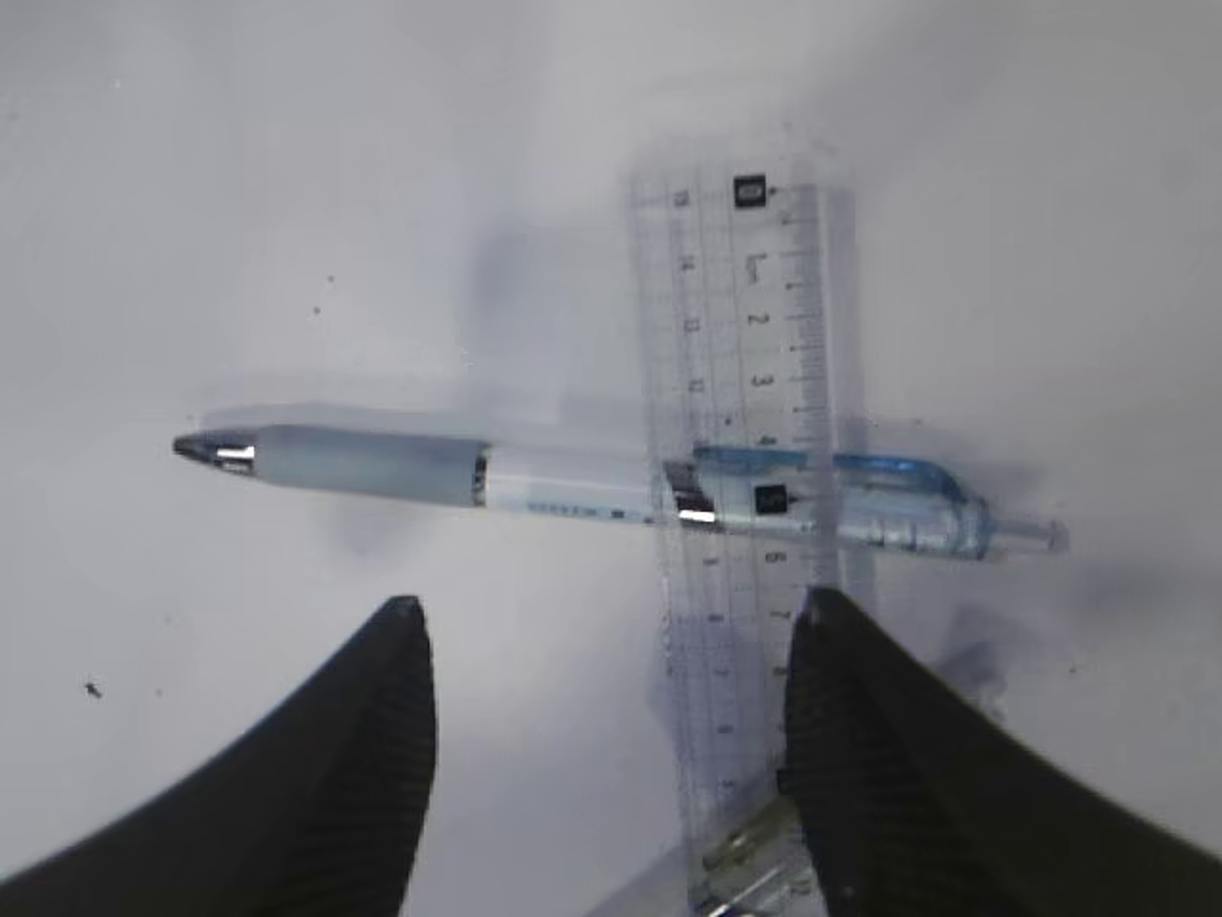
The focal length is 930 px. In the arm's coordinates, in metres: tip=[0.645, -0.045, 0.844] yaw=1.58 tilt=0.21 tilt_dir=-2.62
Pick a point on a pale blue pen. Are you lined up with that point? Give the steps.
Pale blue pen: at (573, 476)
Going straight down, the gripper lands at: (625, 511)
Offset right in the image ≈ -0.009 m
Offset up in the image ≈ 0.006 m
Image right, in the arm's axes = (cos(yaw), sin(yaw)) = (cos(1.58), sin(1.58)) = (-0.009, 1.000)
Image up, in the arm's axes = (-sin(yaw), cos(yaw)) = (-1.000, -0.009)
Move = offset right × image right + offset up × image up = -0.009 × (-0.009, 1.000) + 0.006 × (-1.000, -0.009) = (-0.006, -0.009) m
Target = tip + move = (0.645, -0.045) + (-0.006, -0.009) = (0.639, -0.054) m
Distance to move = √((-0.006)² + (-0.009)²) = 0.011 m
Lined up (within 0.02 m)? 0.011 < 0.02, so yes
